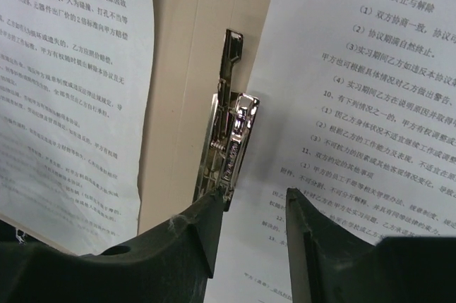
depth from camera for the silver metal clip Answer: 16.7 cm
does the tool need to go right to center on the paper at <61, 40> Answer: no
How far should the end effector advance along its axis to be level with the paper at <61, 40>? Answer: 10.1 cm
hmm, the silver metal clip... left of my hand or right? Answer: left
